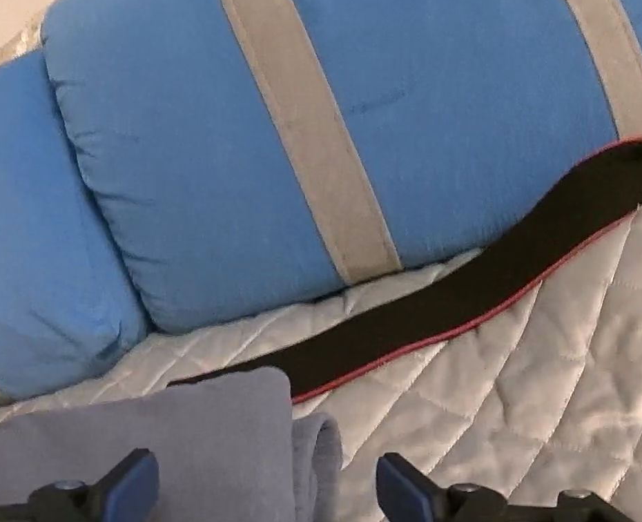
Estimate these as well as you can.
> How far into the scene is the spot at [480, 405], counting from the camera?
(a) 0.117m
(b) 0.504m
(c) 0.243m
c
> What's the distance to the spot at [292, 364] from the camera position?
(a) 0.084m
(b) 0.163m
(c) 0.316m
(d) 0.612m
c
> 0.52m — is the spot at [331, 101] closer than that to the camera?
(a) Yes
(b) No
a
